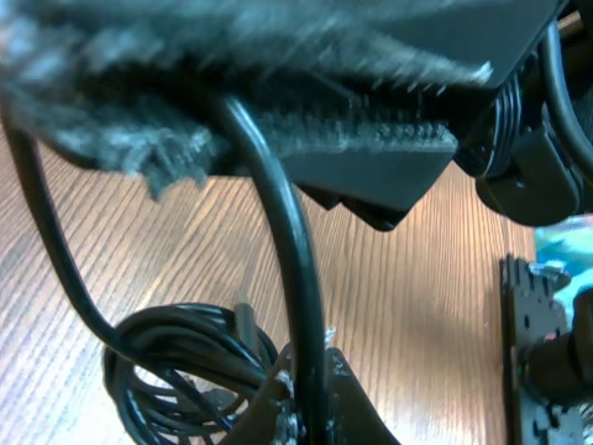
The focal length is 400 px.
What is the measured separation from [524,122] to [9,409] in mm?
372

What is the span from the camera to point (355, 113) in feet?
0.239

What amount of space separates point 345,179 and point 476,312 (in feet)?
1.416

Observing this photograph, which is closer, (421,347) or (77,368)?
(77,368)

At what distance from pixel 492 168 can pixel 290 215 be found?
0.437 ft

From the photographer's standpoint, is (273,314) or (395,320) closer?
(273,314)

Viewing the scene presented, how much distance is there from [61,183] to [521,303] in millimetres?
502

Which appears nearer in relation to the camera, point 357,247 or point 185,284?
point 185,284

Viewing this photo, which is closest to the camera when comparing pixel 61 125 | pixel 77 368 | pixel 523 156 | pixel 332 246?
pixel 61 125

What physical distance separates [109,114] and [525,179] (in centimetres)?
16.7

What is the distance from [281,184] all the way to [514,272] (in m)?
0.495

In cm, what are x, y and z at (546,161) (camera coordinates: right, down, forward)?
(10.1, -2.5, 15.6)

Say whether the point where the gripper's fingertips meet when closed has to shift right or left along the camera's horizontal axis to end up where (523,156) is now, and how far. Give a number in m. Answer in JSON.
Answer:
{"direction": "right", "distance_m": 0.089}

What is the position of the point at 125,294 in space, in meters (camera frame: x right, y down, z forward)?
(-0.150, 0.063, 0.360)

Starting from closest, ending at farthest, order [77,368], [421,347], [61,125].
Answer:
1. [61,125]
2. [77,368]
3. [421,347]

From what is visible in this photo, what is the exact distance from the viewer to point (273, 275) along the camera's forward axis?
407 millimetres

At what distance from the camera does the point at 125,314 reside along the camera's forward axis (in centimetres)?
35.1

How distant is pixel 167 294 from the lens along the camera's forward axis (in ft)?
1.213

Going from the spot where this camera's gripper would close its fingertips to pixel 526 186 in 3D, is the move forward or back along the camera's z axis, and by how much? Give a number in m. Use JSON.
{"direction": "forward", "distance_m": 0.072}

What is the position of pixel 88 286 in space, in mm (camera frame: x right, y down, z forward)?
(-180, 55, 357)

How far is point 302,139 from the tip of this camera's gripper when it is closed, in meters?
0.056

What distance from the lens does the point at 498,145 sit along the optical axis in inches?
6.06

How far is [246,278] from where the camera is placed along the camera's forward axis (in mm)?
399

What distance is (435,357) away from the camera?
403mm

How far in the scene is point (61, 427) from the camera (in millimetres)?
298

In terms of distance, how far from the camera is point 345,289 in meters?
0.420

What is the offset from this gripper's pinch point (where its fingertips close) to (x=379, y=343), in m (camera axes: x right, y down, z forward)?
(0.079, 0.087, 0.302)
